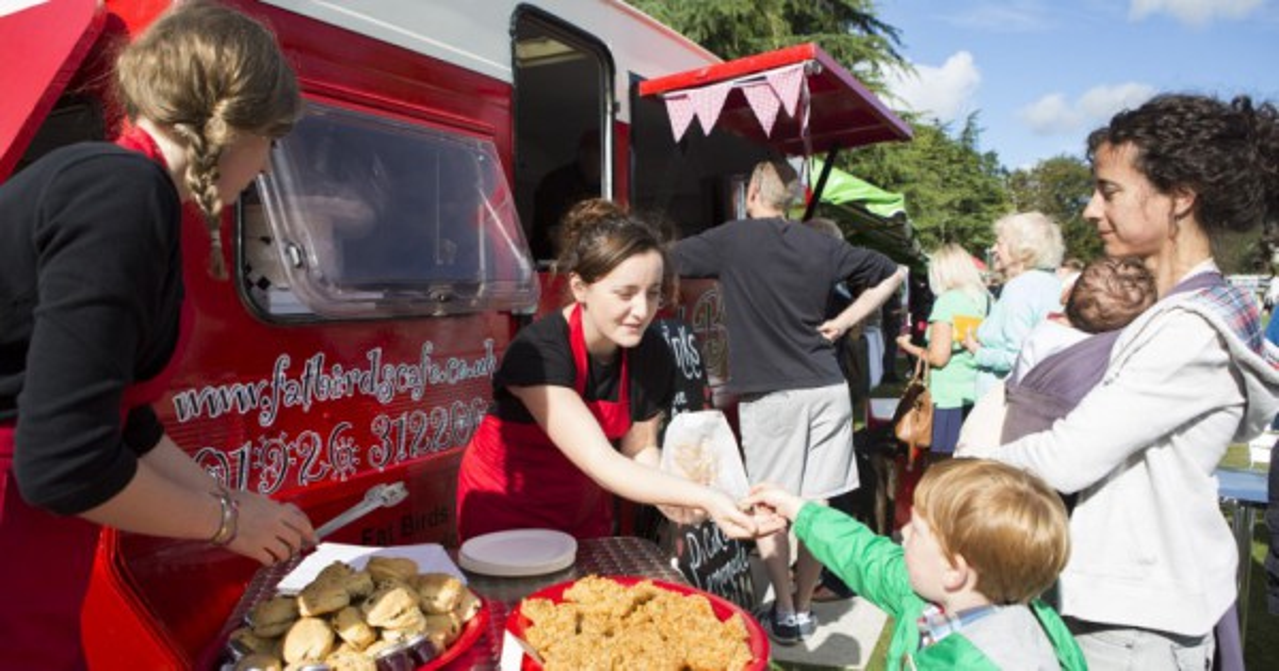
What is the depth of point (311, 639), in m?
1.330
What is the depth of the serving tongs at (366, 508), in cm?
161.6
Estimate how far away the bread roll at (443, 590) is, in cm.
148.1
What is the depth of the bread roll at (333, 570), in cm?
147.5
